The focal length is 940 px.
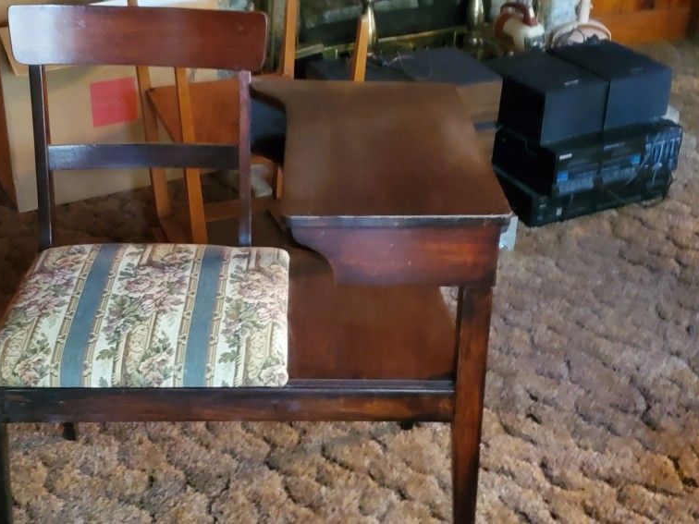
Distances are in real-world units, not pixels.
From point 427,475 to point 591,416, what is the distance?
36 cm

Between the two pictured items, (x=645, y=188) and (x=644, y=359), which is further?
(x=645, y=188)

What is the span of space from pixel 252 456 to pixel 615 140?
1.30m

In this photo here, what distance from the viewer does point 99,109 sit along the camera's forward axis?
7.80 ft

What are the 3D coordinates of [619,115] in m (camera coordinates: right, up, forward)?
(0.69, 0.38, 2.45)

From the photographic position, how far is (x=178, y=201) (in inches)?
98.6

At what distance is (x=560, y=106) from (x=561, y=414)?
2.88 feet

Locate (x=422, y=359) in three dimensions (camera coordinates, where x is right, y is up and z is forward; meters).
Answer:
(0.10, -0.14, 1.33)

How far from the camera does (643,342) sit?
1996 millimetres

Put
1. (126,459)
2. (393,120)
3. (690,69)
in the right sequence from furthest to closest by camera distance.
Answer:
(690,69), (126,459), (393,120)

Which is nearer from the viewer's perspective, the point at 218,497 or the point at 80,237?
the point at 218,497

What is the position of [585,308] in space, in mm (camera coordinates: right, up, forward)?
(522, -102, 2107)

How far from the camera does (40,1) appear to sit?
7.29 feet

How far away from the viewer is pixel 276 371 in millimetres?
1224

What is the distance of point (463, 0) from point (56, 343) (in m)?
2.15

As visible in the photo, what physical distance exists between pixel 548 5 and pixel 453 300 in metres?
1.33

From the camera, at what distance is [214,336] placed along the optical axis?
1.24 m

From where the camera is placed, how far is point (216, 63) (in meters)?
1.38

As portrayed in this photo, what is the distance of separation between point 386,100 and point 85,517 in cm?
83

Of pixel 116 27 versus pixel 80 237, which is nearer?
pixel 116 27

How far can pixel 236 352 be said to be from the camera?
4.02 ft

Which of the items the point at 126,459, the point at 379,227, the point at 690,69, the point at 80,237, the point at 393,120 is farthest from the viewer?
the point at 690,69

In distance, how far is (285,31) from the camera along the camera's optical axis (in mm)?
2078
